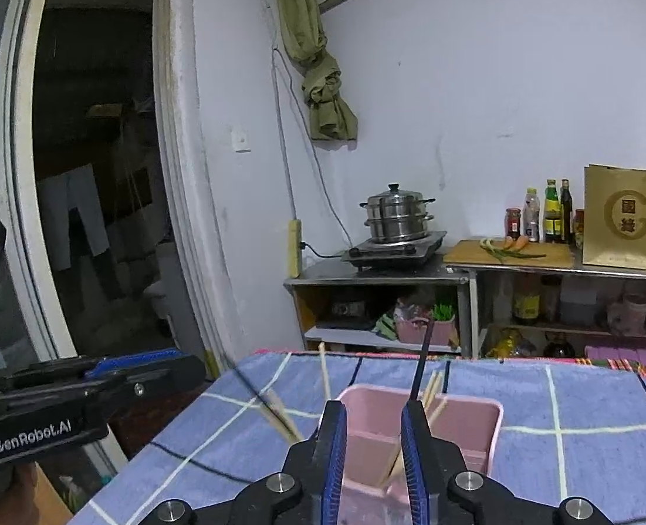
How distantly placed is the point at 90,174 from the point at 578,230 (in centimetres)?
304.3

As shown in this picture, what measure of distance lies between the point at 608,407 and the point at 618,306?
1.066m

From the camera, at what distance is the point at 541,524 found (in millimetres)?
51

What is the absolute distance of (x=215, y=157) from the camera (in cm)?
123.0

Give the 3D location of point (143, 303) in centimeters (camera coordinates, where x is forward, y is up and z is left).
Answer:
(332.7, -34.7, 182.9)

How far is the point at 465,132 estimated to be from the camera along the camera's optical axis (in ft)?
4.676

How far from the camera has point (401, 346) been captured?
1313 millimetres

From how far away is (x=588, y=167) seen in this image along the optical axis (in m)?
0.849

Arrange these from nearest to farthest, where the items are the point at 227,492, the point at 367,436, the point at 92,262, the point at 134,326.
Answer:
the point at 367,436 < the point at 227,492 < the point at 92,262 < the point at 134,326

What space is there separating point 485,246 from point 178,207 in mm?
1135

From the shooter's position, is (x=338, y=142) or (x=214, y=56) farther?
(x=338, y=142)

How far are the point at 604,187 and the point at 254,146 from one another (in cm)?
123.8

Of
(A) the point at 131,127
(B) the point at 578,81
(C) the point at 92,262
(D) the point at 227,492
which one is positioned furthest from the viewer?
(C) the point at 92,262

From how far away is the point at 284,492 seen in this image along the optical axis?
68 millimetres

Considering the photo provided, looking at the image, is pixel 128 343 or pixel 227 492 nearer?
pixel 227 492

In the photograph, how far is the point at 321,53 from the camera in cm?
158.8

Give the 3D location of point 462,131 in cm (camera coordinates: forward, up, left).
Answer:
(143.4, 59.5, -58.6)

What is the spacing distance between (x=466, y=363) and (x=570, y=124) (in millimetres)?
1247

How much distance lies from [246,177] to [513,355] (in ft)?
4.241

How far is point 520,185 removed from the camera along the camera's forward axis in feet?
4.410

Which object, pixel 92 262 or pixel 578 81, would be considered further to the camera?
pixel 92 262

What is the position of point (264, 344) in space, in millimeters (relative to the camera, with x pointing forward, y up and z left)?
(1414, -322, 237)

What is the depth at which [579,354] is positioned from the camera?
1215 millimetres
